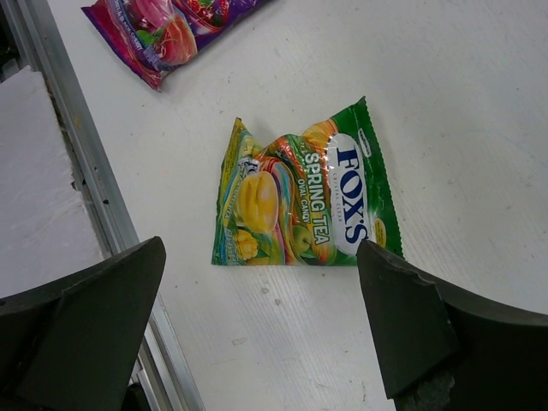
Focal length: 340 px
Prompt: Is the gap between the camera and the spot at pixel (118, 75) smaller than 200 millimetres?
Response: No.

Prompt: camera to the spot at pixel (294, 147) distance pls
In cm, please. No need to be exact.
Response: I'd say 25 centimetres.

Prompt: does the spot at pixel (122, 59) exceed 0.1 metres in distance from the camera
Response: Yes.

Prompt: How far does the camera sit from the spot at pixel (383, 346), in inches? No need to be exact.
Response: It's about 5 inches away.

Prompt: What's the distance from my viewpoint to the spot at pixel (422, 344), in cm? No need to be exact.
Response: Roughly 9 centimetres from the viewpoint.

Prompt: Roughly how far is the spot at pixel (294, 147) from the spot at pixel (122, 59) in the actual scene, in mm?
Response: 223 millimetres

